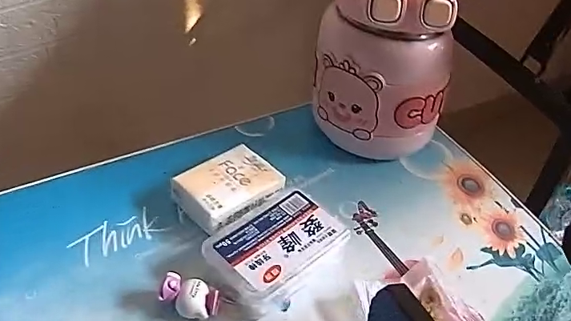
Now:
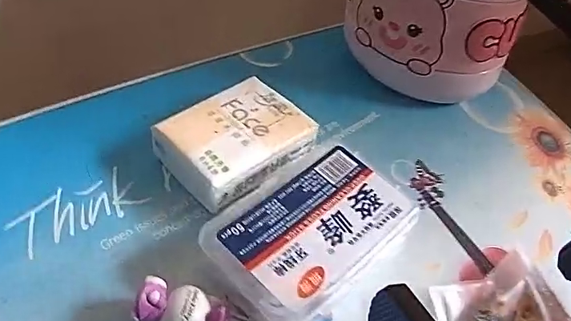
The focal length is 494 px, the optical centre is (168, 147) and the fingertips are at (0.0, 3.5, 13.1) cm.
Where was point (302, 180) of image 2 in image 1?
[270, 212]
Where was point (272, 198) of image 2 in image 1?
[249, 223]
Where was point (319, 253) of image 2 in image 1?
[278, 257]
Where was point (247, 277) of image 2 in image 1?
[232, 273]
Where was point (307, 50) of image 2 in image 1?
[285, 123]
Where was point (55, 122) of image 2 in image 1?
[98, 176]
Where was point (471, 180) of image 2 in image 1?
[401, 214]
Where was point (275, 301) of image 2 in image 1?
[249, 286]
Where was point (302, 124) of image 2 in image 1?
[274, 177]
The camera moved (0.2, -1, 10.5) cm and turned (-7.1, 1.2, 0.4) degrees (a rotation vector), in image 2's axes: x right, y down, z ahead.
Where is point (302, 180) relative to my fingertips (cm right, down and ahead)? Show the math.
Match in image 1: (270, 212)
Lens distortion: small
With the camera's turn undone = (270, 212) rotated by (7.1, -1.2, -0.4) degrees = (259, 150)
Parallax in x = 259 - 302 = -43 px
Pixels from centre = 259 - 168 = 91 px
Depth = (focal length * move right - pixels from centre * move ahead) / parallax = (494 * 0.2 - 91 * 10.5) / (-43) = (98.8 - 955.5) / (-43) = -856.7 / (-43) = 19.9 cm
Right of the camera = (x - centre x) * depth / focal length = (302 - 168) * 19.9 / 494 = 5.4 cm
Down from the camera = (y - centre y) * depth / focal length = (180 - 147) * 19.9 / 494 = 1.3 cm
From the fingertips = (right, down, depth) - fingertips = (5.4, 1.3, 19.9) - (0.0, 3.5, 13.1) = (5.4, -2.2, 6.8) cm
Between the fingers? no
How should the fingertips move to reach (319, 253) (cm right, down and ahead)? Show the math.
Match in image 1: (278, 257)
Lens distortion: small
With the camera's turn undone = (278, 257) rotated by (7.1, -1.2, -0.4) degrees = (266, 193)
Parallax in y = 193 - 253 = -60 px
Pixels from centre = 193 - 147 = 46 px
Depth = (focal length * move down - pixels from centre * move ahead) / parallax = (494 * (-1) - 46 * 10.5) / (-60) = (-494 - 483) / (-60) = -977 / (-60) = 16.3 cm
Right of the camera ≈ 5.2 cm
Down from the camera ≈ 3.7 cm
From the fingertips = (right, down, depth) - fingertips = (5.2, 3.7, 16.3) - (0.0, 3.5, 13.1) = (5.2, 0.2, 3.2) cm
Between the fingers? no
